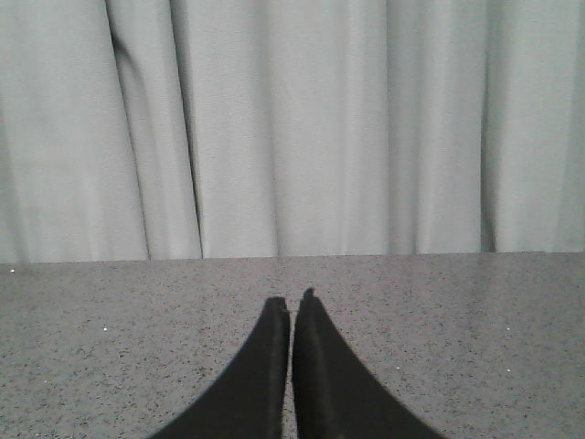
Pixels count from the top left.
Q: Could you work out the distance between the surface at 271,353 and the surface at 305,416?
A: ~15 mm
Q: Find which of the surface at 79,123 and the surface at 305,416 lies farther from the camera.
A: The surface at 79,123, I'd say.
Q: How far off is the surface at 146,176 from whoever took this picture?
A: Estimated at 599 mm.
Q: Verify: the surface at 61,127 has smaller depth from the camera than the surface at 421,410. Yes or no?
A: No
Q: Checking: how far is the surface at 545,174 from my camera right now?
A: I'd estimate 616 mm.
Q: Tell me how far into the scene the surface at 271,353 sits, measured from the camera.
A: Somewhere near 85 mm.
